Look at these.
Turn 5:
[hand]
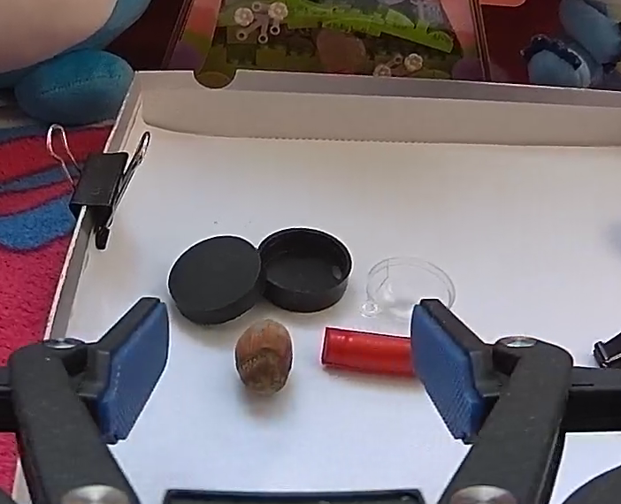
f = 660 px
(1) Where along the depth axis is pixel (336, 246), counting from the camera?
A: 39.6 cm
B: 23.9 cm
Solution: B
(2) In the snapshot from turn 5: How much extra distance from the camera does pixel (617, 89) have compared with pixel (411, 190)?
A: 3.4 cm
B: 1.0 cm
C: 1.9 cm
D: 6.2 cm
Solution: D
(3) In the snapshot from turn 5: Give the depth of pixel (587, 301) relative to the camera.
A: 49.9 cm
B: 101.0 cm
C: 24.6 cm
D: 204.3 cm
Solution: C
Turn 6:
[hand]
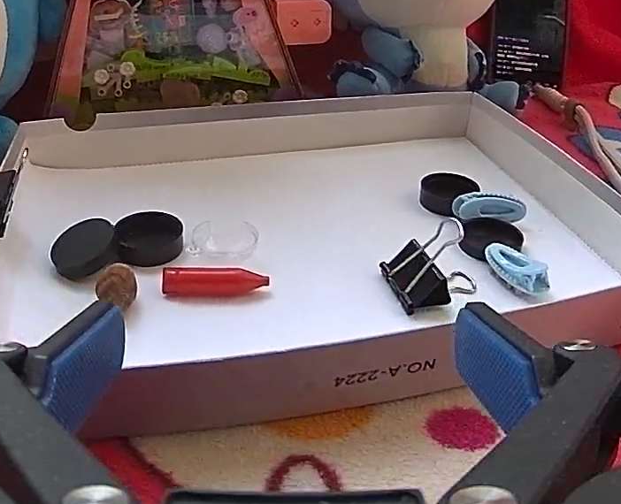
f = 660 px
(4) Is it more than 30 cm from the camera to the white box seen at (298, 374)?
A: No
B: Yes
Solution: A
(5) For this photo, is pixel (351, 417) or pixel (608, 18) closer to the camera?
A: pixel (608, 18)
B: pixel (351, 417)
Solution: B
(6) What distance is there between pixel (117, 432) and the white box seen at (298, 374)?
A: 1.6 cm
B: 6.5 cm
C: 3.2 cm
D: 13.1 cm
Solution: B
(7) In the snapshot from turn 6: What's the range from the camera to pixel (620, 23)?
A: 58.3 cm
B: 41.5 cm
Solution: A
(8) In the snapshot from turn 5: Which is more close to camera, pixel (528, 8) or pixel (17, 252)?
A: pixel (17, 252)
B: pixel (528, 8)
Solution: A
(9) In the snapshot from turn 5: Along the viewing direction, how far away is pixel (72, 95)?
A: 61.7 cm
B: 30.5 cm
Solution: B
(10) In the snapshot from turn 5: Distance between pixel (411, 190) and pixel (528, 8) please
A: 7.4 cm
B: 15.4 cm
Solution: B
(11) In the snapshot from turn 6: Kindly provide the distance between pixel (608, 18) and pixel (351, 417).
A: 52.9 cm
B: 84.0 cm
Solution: A
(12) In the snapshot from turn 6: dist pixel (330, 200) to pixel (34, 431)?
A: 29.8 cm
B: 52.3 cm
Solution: A
